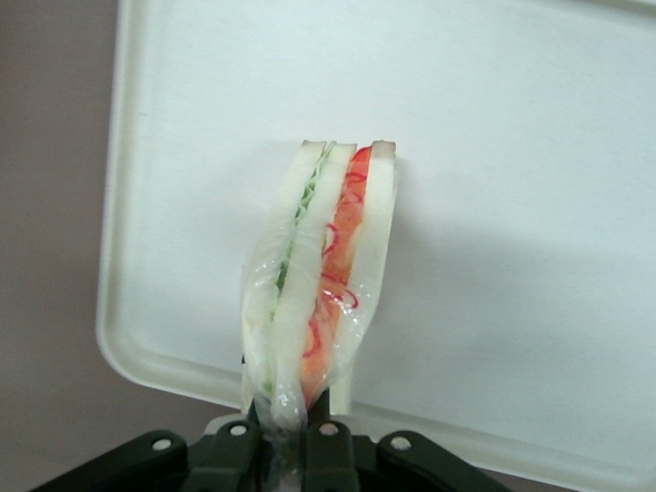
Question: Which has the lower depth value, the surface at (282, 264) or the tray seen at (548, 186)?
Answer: Looks like the surface at (282, 264).

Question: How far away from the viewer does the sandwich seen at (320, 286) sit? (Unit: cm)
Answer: About 14.6 centimetres.

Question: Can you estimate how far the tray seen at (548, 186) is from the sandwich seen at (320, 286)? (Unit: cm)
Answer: Roughly 15.2 centimetres in a straight line.

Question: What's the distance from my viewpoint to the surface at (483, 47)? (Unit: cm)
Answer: Estimated at 21.5 centimetres.

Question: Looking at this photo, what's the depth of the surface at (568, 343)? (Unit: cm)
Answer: Maybe 25.0 centimetres.

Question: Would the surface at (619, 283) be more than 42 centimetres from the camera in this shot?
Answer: no

